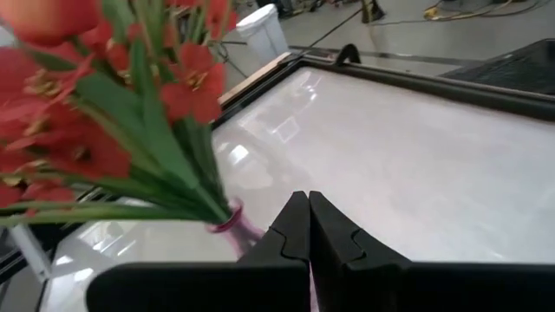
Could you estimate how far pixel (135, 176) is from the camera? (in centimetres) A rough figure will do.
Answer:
16 centimetres
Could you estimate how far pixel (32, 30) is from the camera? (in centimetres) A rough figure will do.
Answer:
10 centimetres
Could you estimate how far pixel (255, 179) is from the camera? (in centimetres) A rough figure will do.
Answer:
49 centimetres
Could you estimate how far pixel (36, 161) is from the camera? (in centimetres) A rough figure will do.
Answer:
13 centimetres
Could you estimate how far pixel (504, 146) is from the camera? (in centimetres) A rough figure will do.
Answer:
32 centimetres
